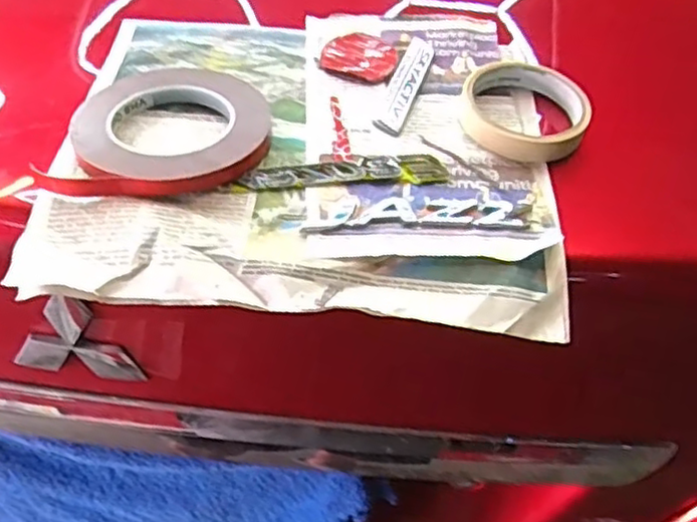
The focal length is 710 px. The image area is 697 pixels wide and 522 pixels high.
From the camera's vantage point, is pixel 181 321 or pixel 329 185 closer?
pixel 329 185

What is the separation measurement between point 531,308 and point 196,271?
191 mm

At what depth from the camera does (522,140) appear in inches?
19.37

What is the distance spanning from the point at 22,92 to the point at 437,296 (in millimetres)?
429

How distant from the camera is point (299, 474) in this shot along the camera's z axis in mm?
593

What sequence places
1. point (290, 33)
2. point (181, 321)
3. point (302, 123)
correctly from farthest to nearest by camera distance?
point (181, 321) > point (290, 33) > point (302, 123)

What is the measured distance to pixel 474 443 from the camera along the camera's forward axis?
19.72 inches

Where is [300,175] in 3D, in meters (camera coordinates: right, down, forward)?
(-0.030, -0.055, 0.453)

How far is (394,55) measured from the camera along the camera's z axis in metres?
0.548

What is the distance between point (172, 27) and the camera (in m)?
0.569

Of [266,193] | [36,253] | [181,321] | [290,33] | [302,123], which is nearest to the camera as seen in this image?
[36,253]

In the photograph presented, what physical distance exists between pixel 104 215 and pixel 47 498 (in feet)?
1.120

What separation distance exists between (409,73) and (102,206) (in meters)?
0.245

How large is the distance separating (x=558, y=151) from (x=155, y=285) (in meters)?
0.282

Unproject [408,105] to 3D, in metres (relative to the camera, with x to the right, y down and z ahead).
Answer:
(0.043, -0.112, 0.513)

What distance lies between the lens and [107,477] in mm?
616

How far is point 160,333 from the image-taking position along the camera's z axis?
70.4cm

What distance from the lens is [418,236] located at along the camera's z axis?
0.423 meters

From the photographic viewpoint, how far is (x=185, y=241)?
40.7 centimetres

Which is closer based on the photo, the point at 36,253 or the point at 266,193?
the point at 36,253

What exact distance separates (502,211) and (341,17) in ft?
0.788

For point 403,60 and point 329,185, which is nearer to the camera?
point 329,185

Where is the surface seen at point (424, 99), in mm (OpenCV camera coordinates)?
(55, -117, 516)
